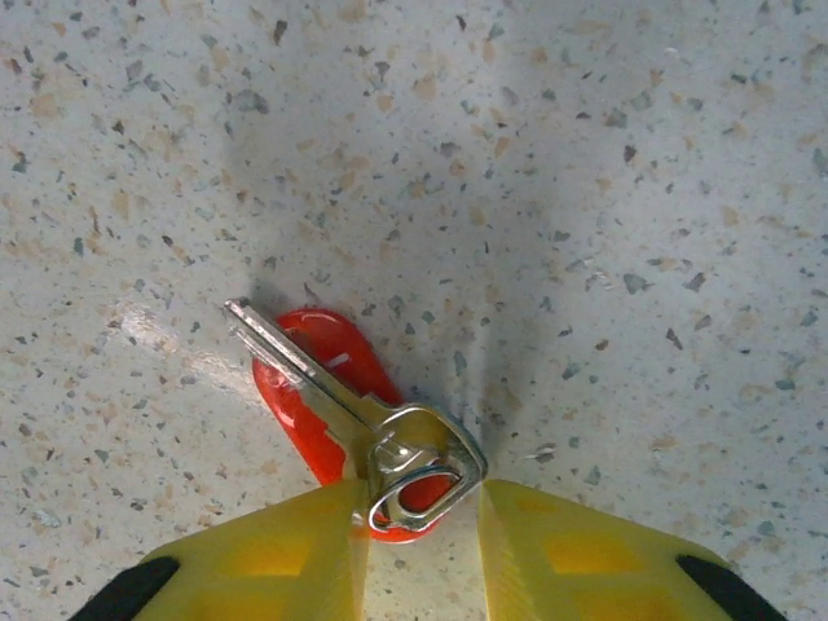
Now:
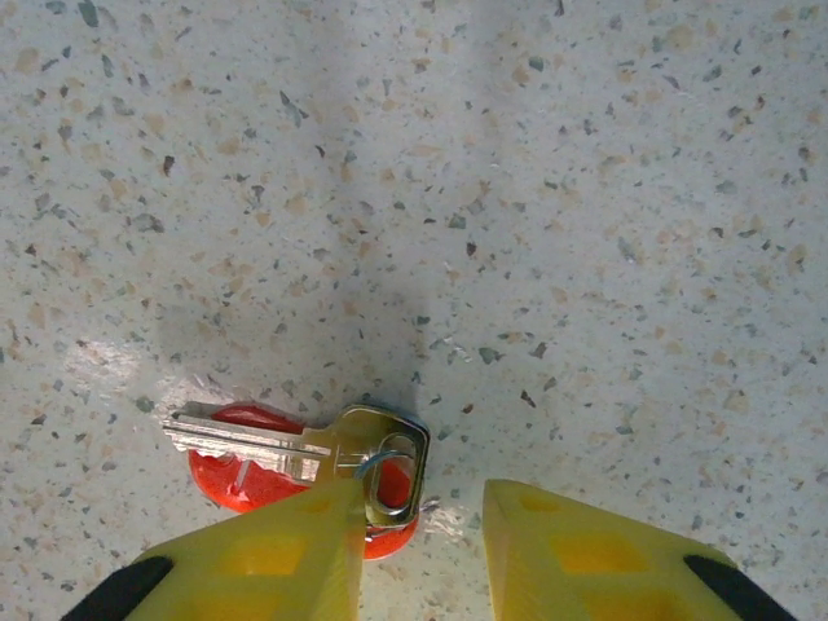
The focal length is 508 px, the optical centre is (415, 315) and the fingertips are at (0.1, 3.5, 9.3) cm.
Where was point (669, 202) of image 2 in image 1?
out of view
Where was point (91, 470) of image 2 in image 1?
[169, 382]
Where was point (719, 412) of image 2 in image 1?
out of view
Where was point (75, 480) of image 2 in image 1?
[151, 393]
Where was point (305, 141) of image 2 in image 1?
[444, 9]
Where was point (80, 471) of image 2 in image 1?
[157, 383]
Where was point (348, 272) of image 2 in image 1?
[479, 173]
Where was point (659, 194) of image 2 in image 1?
out of view
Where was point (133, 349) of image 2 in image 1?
[224, 250]
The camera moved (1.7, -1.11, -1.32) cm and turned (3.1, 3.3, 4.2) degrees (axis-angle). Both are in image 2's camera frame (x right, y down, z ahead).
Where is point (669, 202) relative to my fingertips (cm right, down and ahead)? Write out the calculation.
Same point in image 1: out of view, so can't triangulate
Depth by eye ≈ 9.5 cm
Right of the camera = (x − centre x) × depth / focal length = (669 − 415) × 9.5 / 508 = 4.8 cm
Down from the camera = (y − centre y) × depth / focal length = (202 − 315) × 9.5 / 508 = -2.1 cm
From the fingertips = (right, down, depth) − fingertips = (4.8, -2.1, 9.5) − (0.1, 3.5, 9.3) = (4.7, -5.6, 0.2) cm
Is that point where the fingertips would close? no
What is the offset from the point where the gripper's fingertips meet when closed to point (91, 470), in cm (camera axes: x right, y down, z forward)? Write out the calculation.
Same point in image 1: (169, 382)
Lens distortion: small
Corrected for the turn = (169, 382) rotated by (-3.1, -3.3, -4.2) degrees = (136, 432)
Shift in x = 136 − 91 = 45 px
Pixels from centre = 136 − 415 = -279 px
Depth = (focal length × move right − pixels from centre × move ahead) / shift = (508 × 1.7 − (-279) × (-1.32)) / 45 = (863.6 − 368.28) / 45 = 495.32 / 45 = 11.0 cm
Right of the camera = (x − centre x) × depth / focal length = (91 − 415) × 11.0 / 508 = -7.0 cm
Down from the camera = (y − centre y) × depth / focal length = (470 − 315) × 11.0 / 508 = 3.4 cm
From the fingertips = (right, down, depth) − fingertips = (-7.0, 3.4, 11.0) − (0.1, 3.5, 9.3) = (-7.1, -0.1, 1.7) cm
Is that point where the fingertips would close? no
